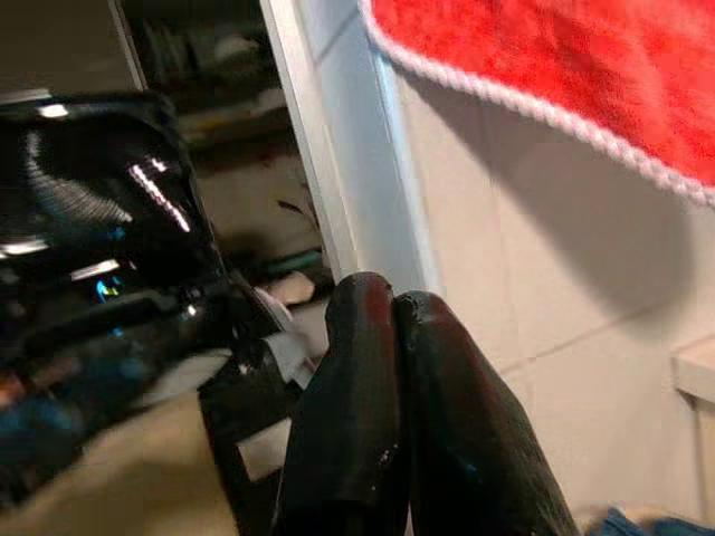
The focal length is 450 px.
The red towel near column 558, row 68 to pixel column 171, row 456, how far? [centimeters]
49.4 centimetres
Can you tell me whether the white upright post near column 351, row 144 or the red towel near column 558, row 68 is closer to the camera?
the red towel
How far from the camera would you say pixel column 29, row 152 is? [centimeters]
74.3 centimetres
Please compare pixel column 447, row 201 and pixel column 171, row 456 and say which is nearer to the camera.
pixel column 447, row 201
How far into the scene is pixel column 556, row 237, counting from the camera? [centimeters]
34.6 centimetres
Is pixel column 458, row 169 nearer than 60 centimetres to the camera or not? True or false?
true
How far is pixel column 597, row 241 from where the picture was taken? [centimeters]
35.7 centimetres
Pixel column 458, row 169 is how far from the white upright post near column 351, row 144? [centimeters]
10.8 centimetres
